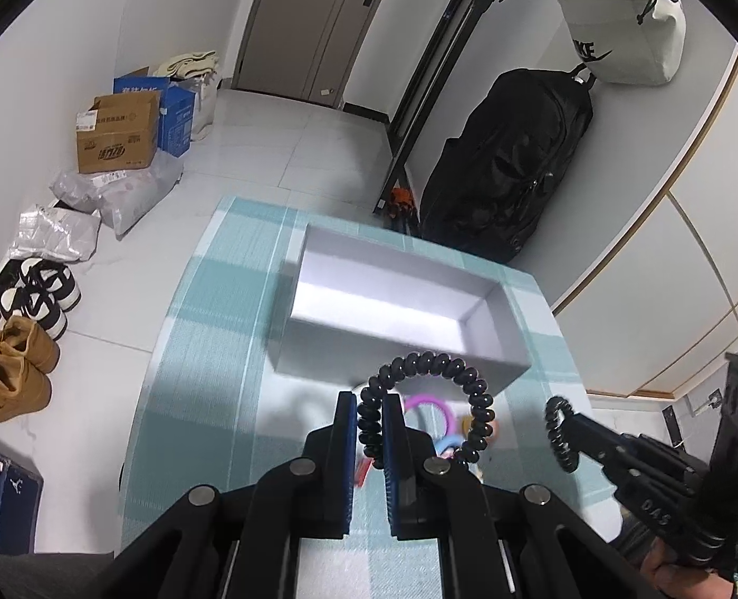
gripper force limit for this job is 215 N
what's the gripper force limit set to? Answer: the gripper force limit is 215 N.
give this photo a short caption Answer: robot grippers holding dark coiled rings
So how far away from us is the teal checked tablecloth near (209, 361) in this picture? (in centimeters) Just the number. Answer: 20.2
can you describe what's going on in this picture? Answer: a black gripper is holding a dark beaded ring over a table with a checked cloth, near an open box and some colorful rings. another black gripper at the right has a similar dark ring. behind the table there's a tiled floor with boxes, plastic bags and shoes, plus a backpack by the wall.
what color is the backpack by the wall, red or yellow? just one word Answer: black
